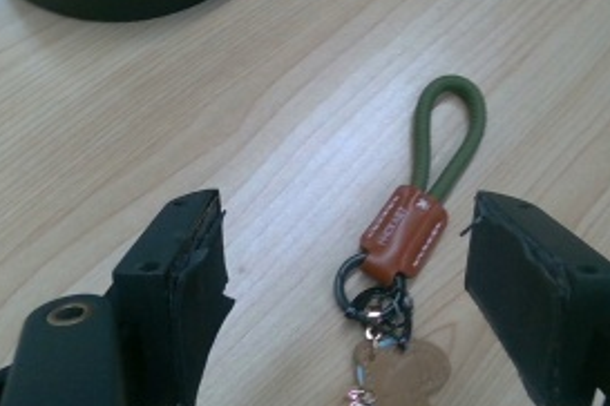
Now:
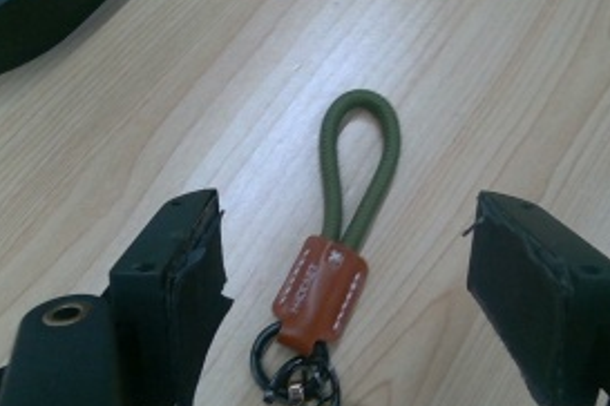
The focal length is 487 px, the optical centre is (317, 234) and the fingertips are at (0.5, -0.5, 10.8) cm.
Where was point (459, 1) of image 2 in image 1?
[545, 21]
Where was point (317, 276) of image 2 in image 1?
[405, 217]
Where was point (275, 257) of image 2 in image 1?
[365, 202]
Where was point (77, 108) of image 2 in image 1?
[208, 55]
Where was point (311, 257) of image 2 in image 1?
[400, 202]
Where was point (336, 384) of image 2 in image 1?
[408, 316]
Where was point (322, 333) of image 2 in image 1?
[403, 267]
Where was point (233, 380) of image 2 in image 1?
[316, 299]
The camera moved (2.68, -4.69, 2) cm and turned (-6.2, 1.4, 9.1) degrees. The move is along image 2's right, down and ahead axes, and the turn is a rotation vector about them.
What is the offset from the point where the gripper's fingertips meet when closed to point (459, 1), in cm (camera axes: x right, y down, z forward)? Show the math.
In image 1: (545, 21)
Lens distortion: small
Corrected for the turn = (545, 21) rotated by (6.2, -1.4, -9.1) degrees = (501, -77)
Parallax in y = -77 - 1 = -78 px
Pixels from centre = -77 - 234 = -311 px
Depth = (focal length * move down - pixels from centre * move ahead) / parallax = (487 * (-4.69) - (-311) * 2) / (-78) = (-2284.03 - (-622)) / (-78) = -1662.03 / (-78) = 21.3 cm
Right of the camera = (x - centre x) * depth / focal length = (459 - 317) * 21.3 / 487 = 6.2 cm
Down from the camera = (y - centre y) * depth / focal length = (1 - 234) * 21.3 / 487 = -10.2 cm
Offset = (right, down, depth) - fingertips = (6.2, -10.2, 21.3) - (0.5, -0.5, 10.8) = (5.7, -9.7, 10.5) cm
Between the fingers? no
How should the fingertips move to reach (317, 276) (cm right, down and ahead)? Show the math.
In image 1: (405, 217)
Lens distortion: small
Corrected for the turn = (405, 217) rotated by (6.2, -1.4, -9.1) degrees = (386, 151)
Parallax in y = 151 - 276 = -125 px
Pixels from centre = 151 - 234 = -83 px
Depth = (focal length * move down - pixels from centre * move ahead) / parallax = (487 * (-4.69) - (-83) * 2) / (-125) = (-2284.03 - (-166)) / (-125) = -2118.03 / (-125) = 16.9 cm
Right of the camera = (x - centre x) * depth / focal length = (317 - 317) * 16.9 / 487 = 0.0 cm
Down from the camera = (y - centre y) * depth / focal length = (276 - 234) * 16.9 / 487 = 1.5 cm
Offset = (right, down, depth) - fingertips = (0.0, 1.5, 16.9) - (0.5, -0.5, 10.8) = (-0.5, 2.0, 6.1) cm
Between the fingers? no
